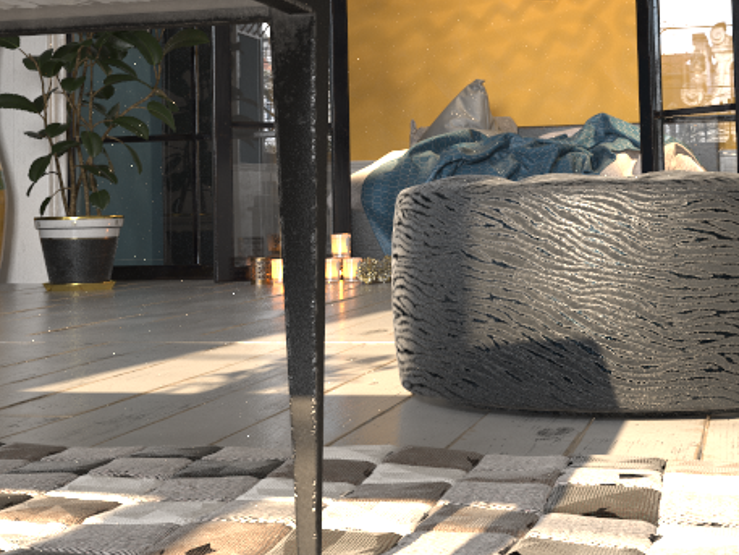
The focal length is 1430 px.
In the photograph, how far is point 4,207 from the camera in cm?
625

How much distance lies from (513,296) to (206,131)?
450cm

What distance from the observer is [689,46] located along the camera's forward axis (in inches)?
221

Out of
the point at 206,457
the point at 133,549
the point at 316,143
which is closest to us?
the point at 316,143

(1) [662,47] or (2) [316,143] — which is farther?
(1) [662,47]

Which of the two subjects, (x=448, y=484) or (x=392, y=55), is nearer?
(x=448, y=484)

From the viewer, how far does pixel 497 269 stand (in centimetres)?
204

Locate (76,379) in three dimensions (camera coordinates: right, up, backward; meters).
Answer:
(-0.54, -0.19, -2.70)

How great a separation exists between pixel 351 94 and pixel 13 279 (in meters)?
3.08

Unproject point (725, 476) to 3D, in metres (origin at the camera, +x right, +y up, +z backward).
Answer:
(0.37, -0.20, -1.50)

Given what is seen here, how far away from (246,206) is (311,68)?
196 inches

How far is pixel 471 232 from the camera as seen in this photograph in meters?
2.07

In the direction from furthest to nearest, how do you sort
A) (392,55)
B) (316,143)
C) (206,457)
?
(392,55) > (206,457) > (316,143)

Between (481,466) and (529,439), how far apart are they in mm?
282

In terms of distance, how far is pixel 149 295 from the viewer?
5.34 metres

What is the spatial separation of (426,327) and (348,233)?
13.3 ft

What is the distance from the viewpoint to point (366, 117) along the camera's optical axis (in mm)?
8921

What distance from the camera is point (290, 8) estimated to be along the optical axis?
3.26 ft

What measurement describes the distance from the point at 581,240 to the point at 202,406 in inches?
26.6

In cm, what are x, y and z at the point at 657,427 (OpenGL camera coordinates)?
(39, -20, -196)

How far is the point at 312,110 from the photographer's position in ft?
3.36

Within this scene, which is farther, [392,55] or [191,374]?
[392,55]

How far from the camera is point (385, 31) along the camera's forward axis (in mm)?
8859
